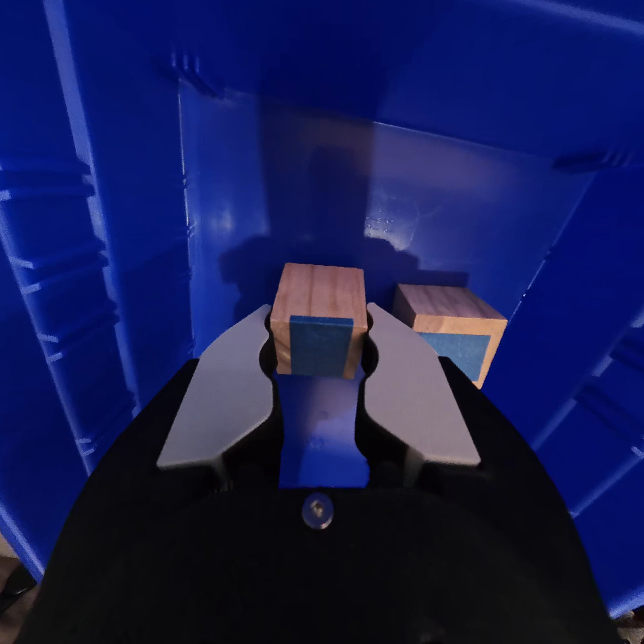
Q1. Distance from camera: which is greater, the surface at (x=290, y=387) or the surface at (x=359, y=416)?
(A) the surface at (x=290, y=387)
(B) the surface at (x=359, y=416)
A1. A

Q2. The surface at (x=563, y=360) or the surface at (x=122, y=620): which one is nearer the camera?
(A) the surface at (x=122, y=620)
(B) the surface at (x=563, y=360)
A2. A

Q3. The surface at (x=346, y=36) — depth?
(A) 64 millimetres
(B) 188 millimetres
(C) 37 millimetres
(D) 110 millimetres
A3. A

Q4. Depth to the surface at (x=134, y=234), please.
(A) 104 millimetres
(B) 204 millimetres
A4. A

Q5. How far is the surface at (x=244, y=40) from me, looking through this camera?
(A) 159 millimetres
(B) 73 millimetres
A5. B

